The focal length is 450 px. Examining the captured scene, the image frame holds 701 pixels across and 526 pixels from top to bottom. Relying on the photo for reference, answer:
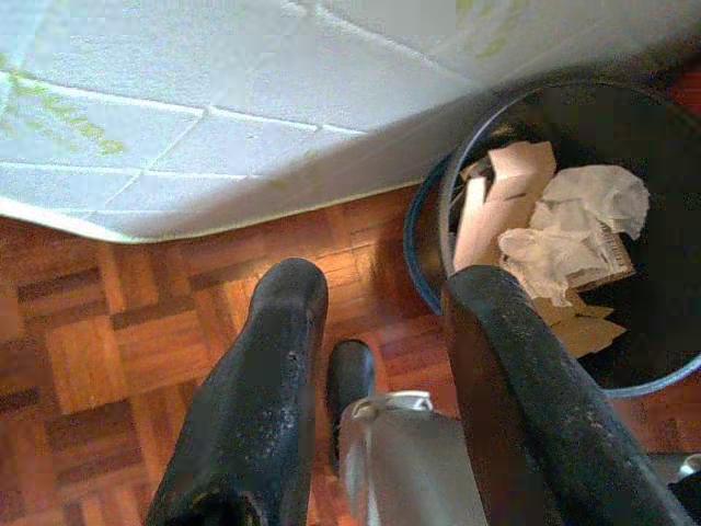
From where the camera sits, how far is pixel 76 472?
0.61 metres

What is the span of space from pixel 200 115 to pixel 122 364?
48.4 cm

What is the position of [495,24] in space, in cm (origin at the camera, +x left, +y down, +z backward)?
(-9.1, -15.1, -27.8)

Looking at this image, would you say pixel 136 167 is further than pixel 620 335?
No

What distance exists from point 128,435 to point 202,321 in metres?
0.19

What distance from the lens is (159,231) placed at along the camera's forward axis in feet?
1.81

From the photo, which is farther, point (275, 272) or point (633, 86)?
point (633, 86)

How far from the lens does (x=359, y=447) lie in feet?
0.87

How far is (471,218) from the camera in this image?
1.523 feet

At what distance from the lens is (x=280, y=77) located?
25.9 cm

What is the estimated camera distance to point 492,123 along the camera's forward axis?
0.39 m

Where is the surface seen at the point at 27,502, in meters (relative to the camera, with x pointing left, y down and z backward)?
(0.451, 0.333, -0.607)

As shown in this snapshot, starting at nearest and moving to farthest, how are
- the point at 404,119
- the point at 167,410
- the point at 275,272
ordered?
the point at 275,272, the point at 404,119, the point at 167,410

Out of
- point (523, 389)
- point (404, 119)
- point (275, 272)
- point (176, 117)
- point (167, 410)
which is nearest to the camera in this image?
point (523, 389)

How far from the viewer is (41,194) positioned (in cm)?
33.2

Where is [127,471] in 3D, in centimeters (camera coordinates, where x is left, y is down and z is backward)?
(31.6, 29.3, -61.2)

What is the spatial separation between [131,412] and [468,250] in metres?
0.51

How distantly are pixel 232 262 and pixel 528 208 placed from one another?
408mm

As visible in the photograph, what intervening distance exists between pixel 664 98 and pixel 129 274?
2.213 ft

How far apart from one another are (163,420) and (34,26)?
0.57 m

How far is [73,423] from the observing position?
61.7 cm

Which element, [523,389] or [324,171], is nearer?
[523,389]

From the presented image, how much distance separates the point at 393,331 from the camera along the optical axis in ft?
2.15
